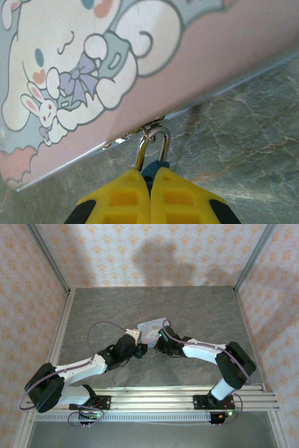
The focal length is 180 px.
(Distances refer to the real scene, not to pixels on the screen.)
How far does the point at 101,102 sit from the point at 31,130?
4.7cm

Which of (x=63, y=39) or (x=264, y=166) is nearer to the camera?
(x=63, y=39)

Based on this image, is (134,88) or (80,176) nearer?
(134,88)

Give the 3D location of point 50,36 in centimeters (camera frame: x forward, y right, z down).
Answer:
(7.2, -4.0, -3.0)

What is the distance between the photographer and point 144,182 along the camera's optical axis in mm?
74

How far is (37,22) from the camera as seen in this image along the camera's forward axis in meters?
0.074

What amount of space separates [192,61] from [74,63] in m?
0.044

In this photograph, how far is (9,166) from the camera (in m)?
0.100

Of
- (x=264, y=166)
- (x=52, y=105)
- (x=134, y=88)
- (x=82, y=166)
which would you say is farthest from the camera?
(x=82, y=166)

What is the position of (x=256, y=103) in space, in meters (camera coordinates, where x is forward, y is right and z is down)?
(0.103, 0.059, -0.004)

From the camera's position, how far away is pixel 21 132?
0.088 m

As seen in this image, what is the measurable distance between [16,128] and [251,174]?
131 millimetres

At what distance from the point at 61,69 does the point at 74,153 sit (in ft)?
0.110

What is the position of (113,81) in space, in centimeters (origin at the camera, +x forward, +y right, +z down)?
(5.8, -1.2, -0.9)

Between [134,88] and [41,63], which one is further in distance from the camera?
[41,63]

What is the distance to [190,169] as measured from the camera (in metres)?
0.127

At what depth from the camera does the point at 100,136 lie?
0.065 meters

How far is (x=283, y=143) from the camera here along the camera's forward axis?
9.8cm

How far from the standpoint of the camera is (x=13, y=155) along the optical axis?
9.5 centimetres

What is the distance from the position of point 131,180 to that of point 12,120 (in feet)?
0.223

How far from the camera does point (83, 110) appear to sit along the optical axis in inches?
2.63

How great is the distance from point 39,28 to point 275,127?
0.124 meters

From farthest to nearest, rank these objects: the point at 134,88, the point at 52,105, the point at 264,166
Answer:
the point at 264,166 → the point at 52,105 → the point at 134,88
